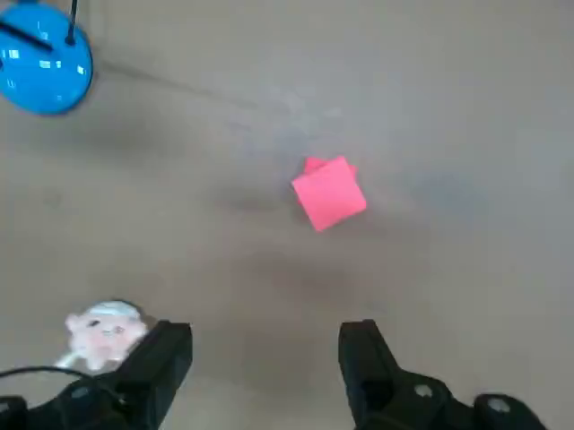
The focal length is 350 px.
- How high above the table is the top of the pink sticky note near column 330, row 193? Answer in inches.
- approx. 4.9 inches
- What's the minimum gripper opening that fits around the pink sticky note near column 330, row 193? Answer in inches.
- approx. 2.4 inches
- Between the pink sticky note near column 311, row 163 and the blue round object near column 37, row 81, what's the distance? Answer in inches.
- approx. 14.9 inches
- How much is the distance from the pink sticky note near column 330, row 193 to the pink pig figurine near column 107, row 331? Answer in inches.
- approx. 14.6 inches
